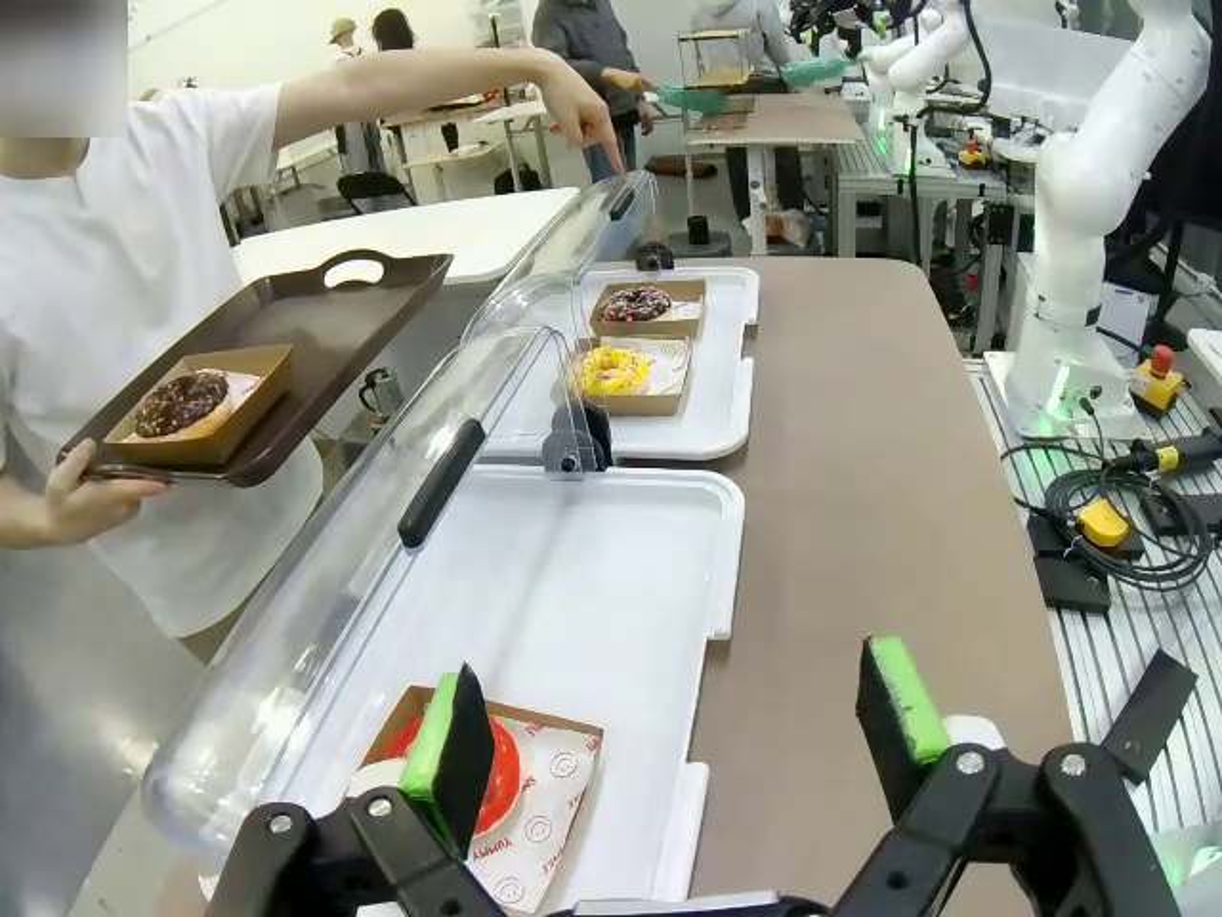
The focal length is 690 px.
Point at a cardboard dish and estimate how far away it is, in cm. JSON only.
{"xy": [680, 323], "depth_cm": 83.1}
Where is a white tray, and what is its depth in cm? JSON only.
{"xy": [583, 593], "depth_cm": 53.3}
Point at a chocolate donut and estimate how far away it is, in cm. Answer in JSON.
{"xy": [180, 402], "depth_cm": 47.0}
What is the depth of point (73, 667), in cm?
167.4
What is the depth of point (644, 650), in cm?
48.3
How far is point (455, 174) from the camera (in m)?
3.969
